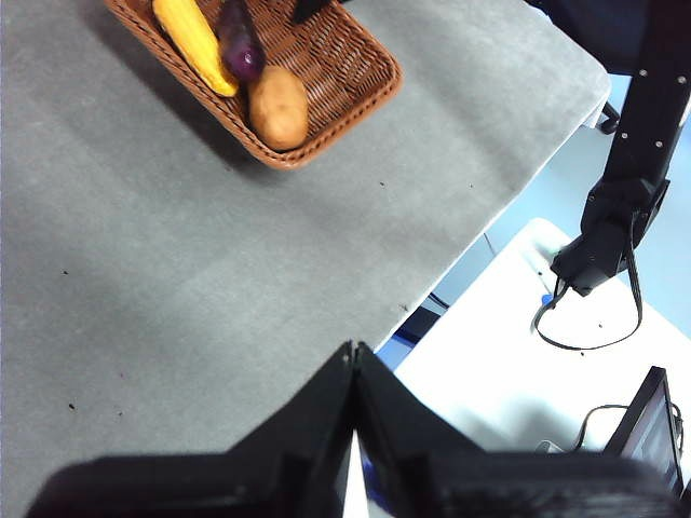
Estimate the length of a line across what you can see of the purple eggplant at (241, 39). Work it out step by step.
Actual span ≈ 4.0 cm
Opposite edges: (220, 48), (256, 34)
Apparent span = √((256 − 220)² + (48 − 34)²) = 39 px
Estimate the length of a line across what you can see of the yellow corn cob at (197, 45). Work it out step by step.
Actual span ≈ 3.8 cm
Opposite edges: (182, 54), (214, 36)
Apparent span = √((214 − 182)² + (54 − 36)²) = 37 px
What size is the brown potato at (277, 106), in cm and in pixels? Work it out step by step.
Actual span ≈ 9.4 cm
Opposite edges: (276, 65), (280, 150)
Apparent span = √((280 − 276)² + (150 − 65)²) = 85 px
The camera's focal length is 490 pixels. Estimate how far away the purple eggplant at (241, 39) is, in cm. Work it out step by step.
Distance from the camera = focal length × actual span / apparent span = 490 × 4.0 / 39 = 50.3 cm
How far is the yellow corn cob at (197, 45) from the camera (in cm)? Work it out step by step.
Distance from the camera = focal length × actual span / apparent span = 490 × 3.8 / 37 = 50.3 cm
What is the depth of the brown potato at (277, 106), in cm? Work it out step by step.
Distance from the camera = focal length × actual span / apparent span = 490 × 9.4 / 85 = 54.2 cm
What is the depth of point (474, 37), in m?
0.769
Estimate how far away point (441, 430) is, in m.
0.085
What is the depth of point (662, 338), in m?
0.603
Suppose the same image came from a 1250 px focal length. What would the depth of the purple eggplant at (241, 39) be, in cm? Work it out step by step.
Distance from the camera = focal length × actual span / apparent span = 1250 × 4.0 / 39 = 128.2 cm
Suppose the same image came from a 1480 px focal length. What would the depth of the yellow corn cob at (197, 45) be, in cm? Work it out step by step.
Distance from the camera = focal length × actual span / apparent span = 1480 × 3.8 / 37 = 152.0 cm
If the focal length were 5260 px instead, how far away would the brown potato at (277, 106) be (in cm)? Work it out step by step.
Distance from the camera = focal length × actual span / apparent span = 5260 × 9.4 / 85 = 581.7 cm
